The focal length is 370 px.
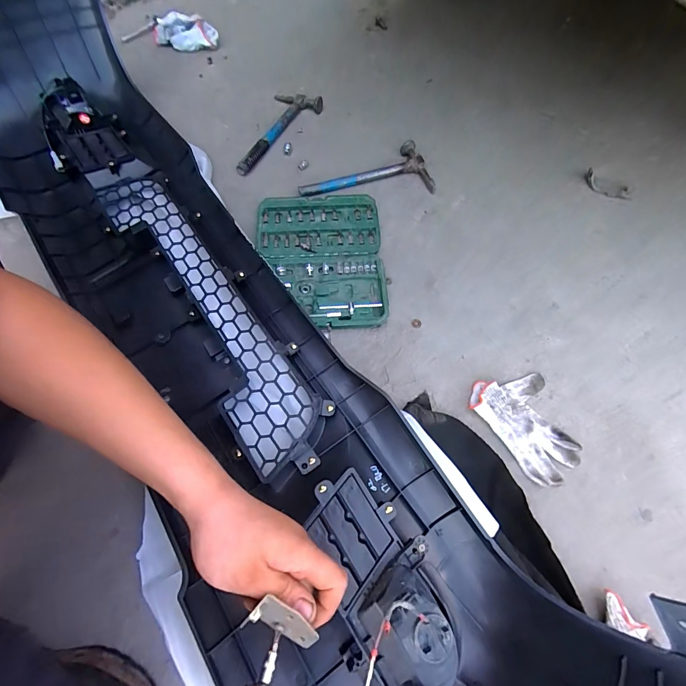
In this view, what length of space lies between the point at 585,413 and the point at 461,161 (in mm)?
602

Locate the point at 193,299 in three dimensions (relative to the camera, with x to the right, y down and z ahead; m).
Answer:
(-0.240, -0.069, 0.590)

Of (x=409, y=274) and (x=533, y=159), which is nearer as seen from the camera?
(x=409, y=274)

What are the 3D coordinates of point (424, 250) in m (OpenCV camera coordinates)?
(0.160, -0.182, 0.718)

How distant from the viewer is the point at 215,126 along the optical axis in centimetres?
78.0

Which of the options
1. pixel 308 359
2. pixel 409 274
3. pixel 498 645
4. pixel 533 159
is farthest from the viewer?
pixel 533 159

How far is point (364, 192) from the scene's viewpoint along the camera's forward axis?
29.37 inches

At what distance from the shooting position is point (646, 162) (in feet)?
2.818

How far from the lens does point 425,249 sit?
0.720 meters

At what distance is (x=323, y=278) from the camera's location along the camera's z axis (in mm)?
659

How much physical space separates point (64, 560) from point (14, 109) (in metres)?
0.853

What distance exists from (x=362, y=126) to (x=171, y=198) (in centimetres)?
46.4

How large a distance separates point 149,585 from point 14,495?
24.7cm

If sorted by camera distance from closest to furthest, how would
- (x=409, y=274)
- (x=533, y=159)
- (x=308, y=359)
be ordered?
(x=308, y=359) < (x=409, y=274) < (x=533, y=159)

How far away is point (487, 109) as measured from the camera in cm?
92.7

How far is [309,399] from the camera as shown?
0.523m

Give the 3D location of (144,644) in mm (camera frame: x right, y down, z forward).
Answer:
(-257, 390, 473)

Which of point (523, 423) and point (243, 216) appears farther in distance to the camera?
point (243, 216)

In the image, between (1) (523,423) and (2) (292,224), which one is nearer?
(1) (523,423)

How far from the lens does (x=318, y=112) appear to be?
80.7 cm

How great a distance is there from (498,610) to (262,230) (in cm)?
66.8

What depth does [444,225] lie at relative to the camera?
2.450 feet

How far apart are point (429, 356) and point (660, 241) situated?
22.40 inches
